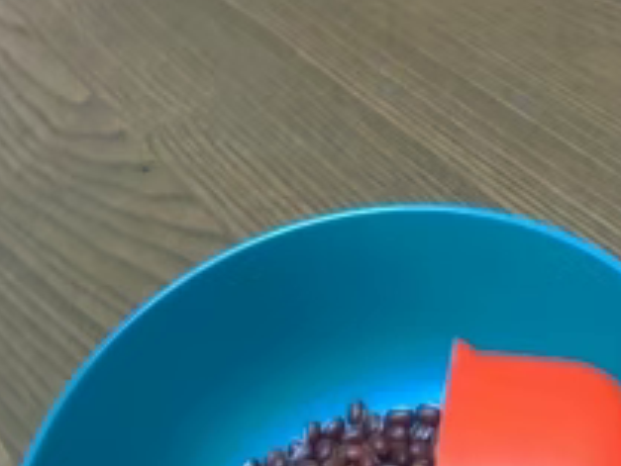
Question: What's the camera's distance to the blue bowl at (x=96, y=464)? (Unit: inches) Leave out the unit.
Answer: 10

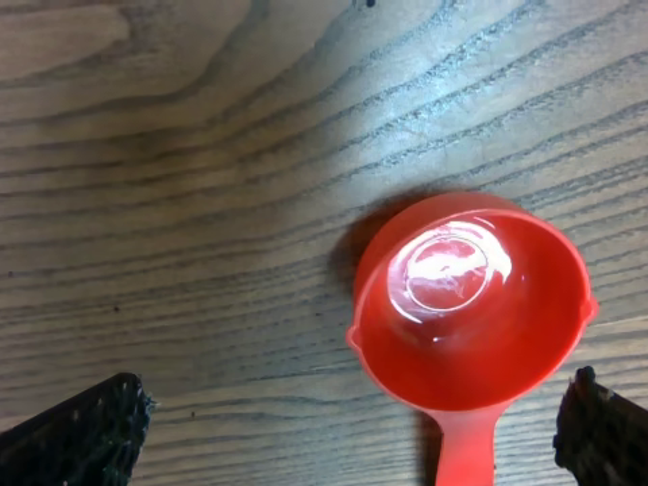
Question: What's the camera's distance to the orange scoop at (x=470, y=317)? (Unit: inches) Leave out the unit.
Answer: 6

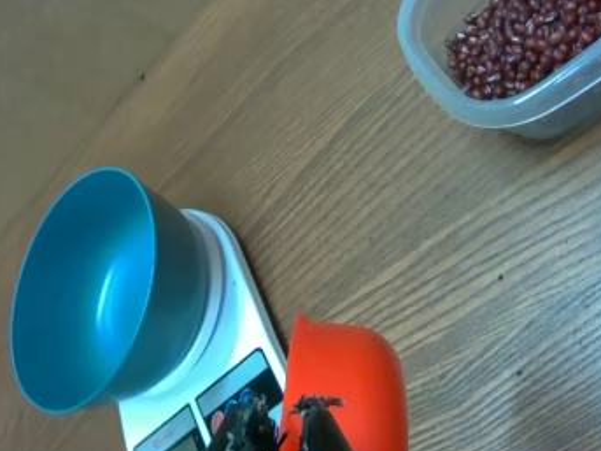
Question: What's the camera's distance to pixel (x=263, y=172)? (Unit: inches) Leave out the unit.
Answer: 18

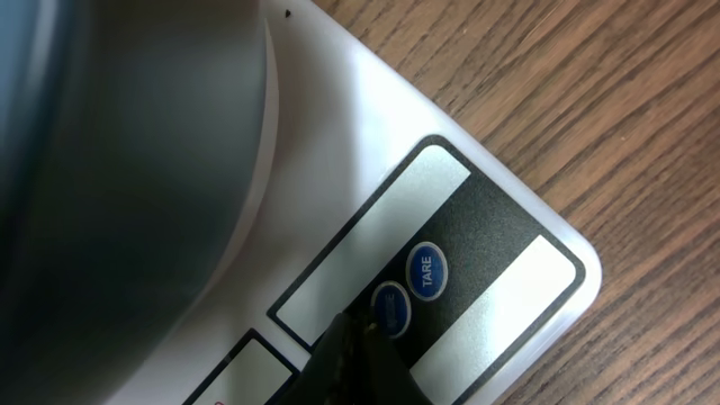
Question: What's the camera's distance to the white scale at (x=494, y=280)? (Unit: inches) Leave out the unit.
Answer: 4

